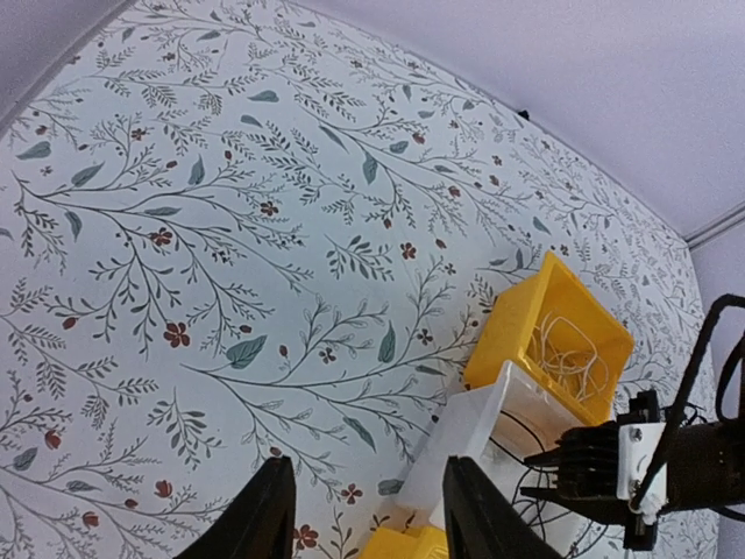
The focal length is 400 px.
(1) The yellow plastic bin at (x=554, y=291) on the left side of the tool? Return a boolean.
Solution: false
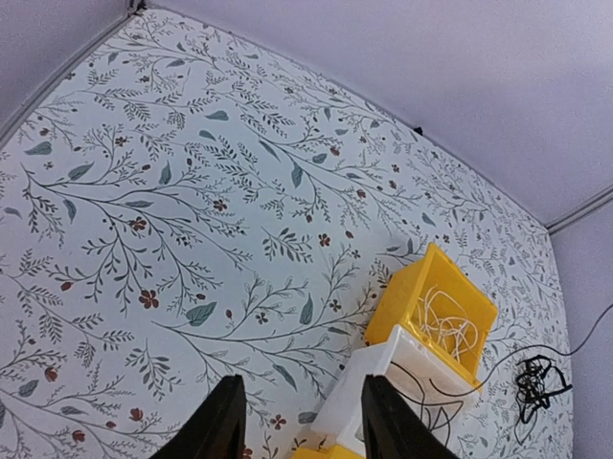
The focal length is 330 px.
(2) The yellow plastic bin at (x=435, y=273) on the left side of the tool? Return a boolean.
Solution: false
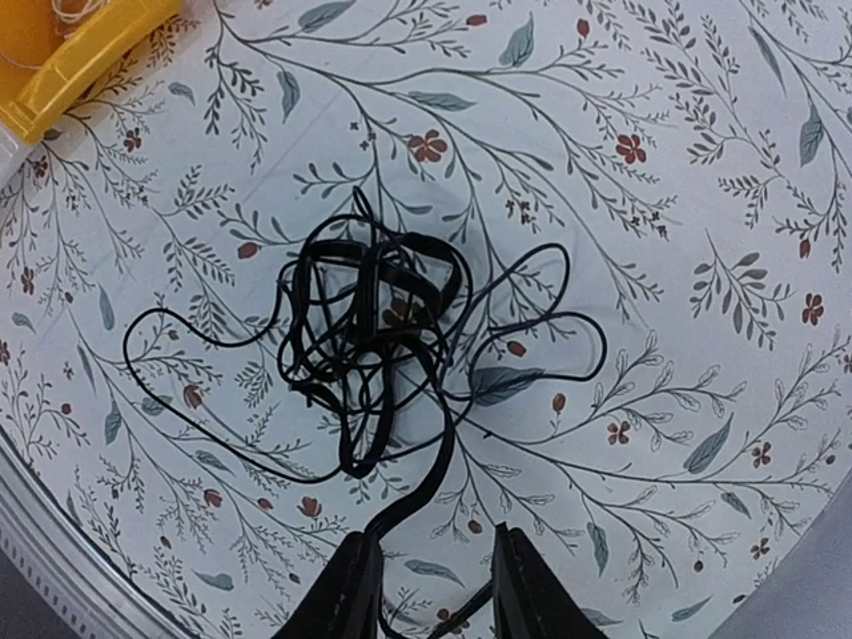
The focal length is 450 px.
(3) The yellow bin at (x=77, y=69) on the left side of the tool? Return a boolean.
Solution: true
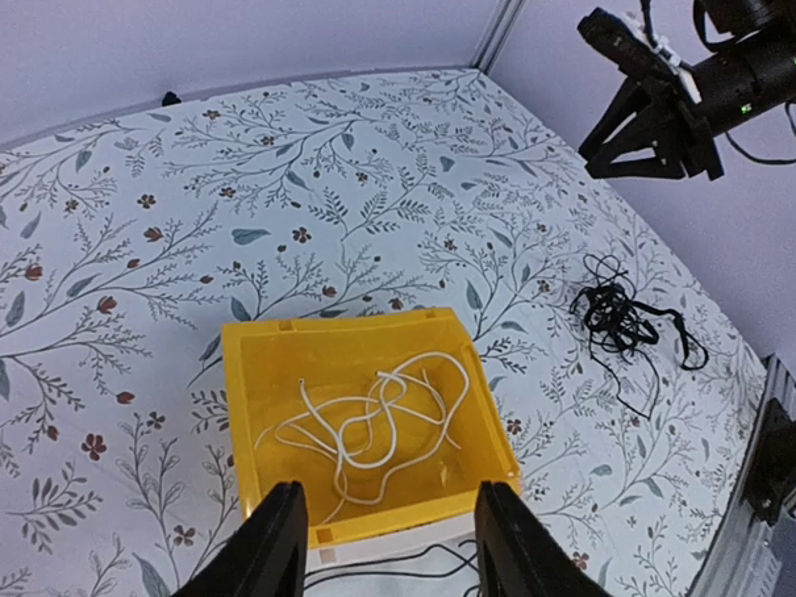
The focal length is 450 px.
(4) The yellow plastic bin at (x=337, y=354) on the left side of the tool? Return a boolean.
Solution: true
